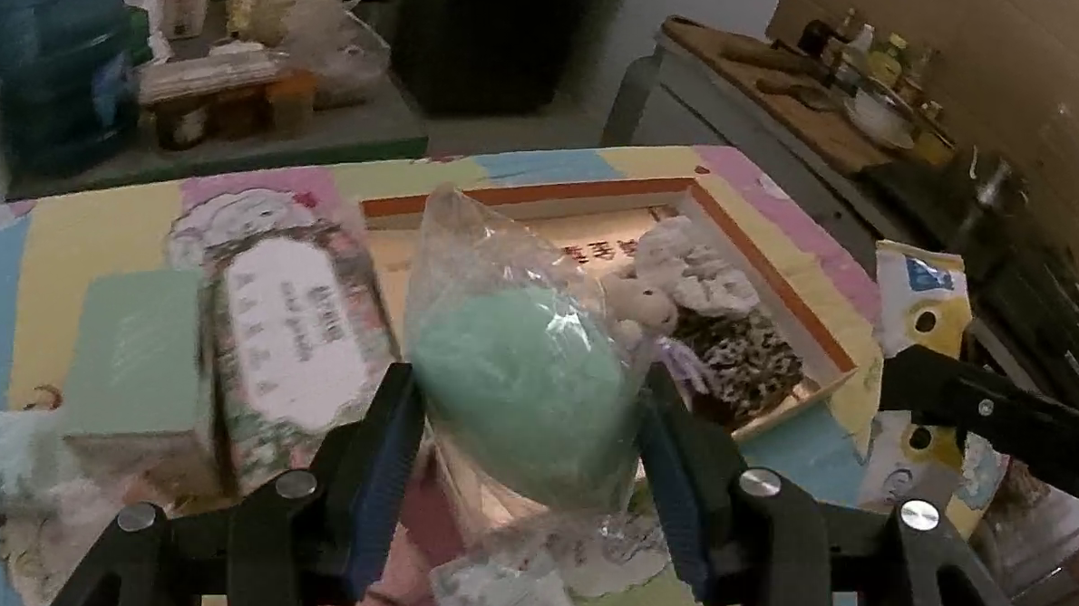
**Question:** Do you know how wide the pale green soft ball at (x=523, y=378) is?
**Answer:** Approximately 36 mm.

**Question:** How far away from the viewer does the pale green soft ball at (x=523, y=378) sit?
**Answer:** Approximately 98 mm.

